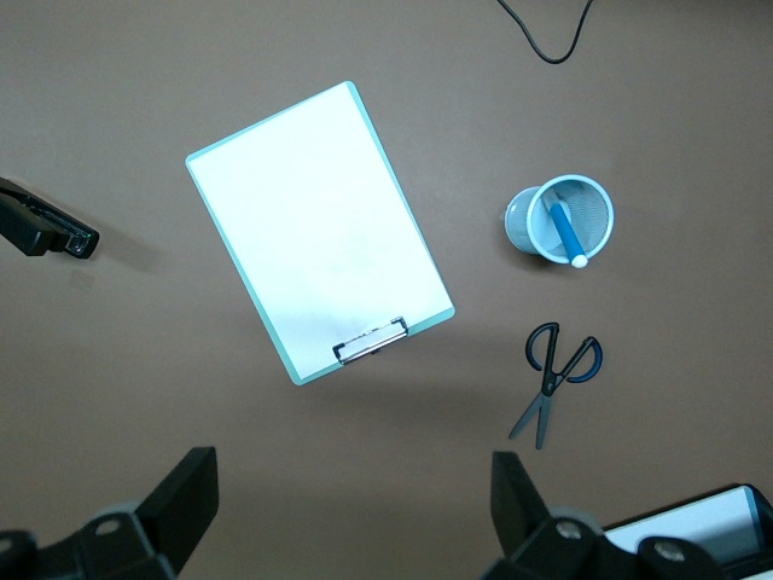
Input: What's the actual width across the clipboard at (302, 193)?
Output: Best guess: 22.1 cm.
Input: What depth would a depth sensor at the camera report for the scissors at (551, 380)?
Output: That's 58.2 cm.
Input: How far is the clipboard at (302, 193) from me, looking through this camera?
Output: The clipboard at (302, 193) sits about 56.2 cm away.
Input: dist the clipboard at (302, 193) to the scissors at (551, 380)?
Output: approx 38.2 cm
